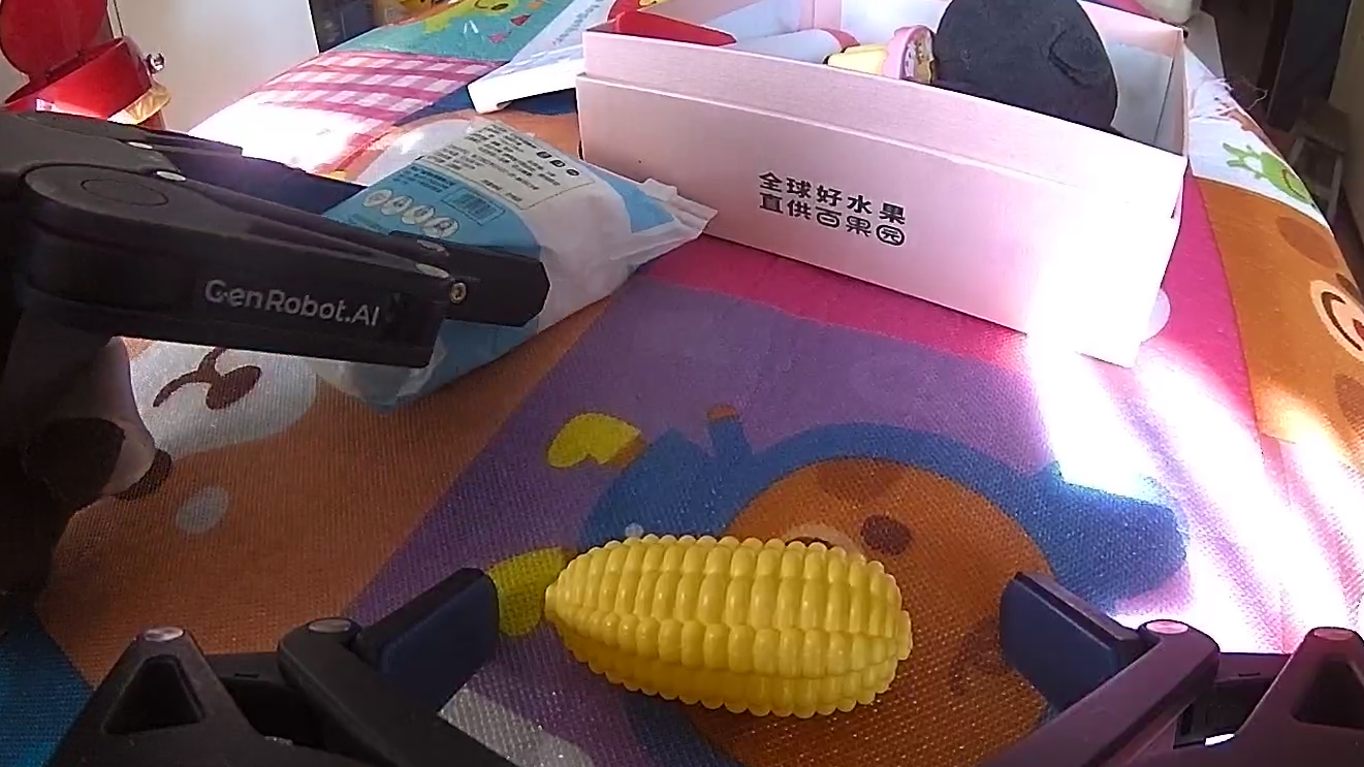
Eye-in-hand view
**What's the distance between the pink box seen at (943,217) and the mat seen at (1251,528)? Give it in millimetres. Answer in a sentence.**
It's about 121 mm.

**From this vantage point, how far off is the mat? Give it in millimetres. Tell me briefly.**
165 mm or so.

**How wide should I open the fingers to get around the toy corn? Give it in millimetres. Tell me briefly.**
Best guess: 30 mm.

